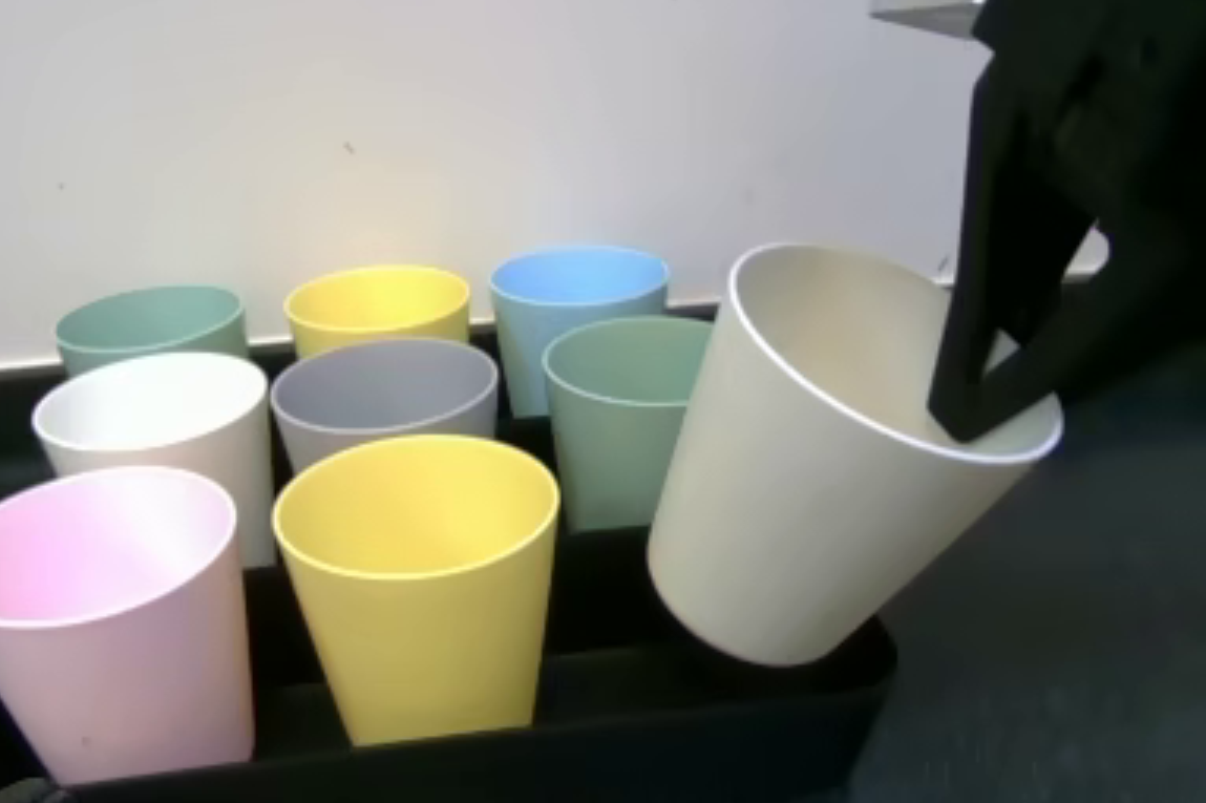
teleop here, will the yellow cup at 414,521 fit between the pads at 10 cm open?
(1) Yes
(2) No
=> 1
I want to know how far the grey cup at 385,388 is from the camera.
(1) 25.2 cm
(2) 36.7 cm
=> 2
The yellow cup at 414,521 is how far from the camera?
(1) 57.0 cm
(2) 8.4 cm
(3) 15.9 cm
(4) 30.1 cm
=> 4
